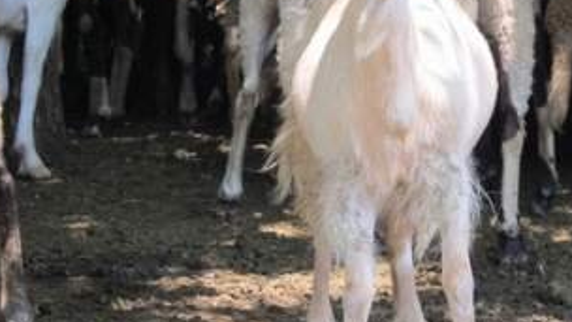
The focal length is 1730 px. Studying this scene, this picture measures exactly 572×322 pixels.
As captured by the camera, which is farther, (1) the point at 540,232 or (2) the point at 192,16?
(2) the point at 192,16

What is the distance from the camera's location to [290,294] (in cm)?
738

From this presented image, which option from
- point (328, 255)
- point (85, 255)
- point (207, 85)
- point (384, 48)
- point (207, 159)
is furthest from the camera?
point (207, 85)

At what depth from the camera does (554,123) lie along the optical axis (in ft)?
30.1

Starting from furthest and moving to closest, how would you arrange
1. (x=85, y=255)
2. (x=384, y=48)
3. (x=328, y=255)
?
(x=85, y=255) → (x=328, y=255) → (x=384, y=48)

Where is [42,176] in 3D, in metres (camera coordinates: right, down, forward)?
(-1.32, 0.08, 9.40)

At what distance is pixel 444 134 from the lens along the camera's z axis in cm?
575

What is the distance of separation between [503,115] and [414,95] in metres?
2.64

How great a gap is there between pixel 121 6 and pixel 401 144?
6.14 meters

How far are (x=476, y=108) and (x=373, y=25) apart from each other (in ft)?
2.36

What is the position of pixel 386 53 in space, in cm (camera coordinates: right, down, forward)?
(32, -34, 551)

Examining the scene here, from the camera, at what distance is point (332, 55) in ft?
18.8

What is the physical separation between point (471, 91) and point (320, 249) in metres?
0.96

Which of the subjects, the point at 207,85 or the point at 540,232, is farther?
the point at 207,85

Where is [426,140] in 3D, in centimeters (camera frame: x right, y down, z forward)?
(46, -7, 570)

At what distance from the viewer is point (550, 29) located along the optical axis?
9.25 meters

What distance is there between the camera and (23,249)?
797cm

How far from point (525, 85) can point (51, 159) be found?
307 centimetres

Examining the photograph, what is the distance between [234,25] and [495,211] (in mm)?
2505

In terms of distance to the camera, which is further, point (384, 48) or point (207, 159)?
point (207, 159)

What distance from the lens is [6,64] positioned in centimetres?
944

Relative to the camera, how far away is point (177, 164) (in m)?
10.1

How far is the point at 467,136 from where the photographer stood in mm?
5893
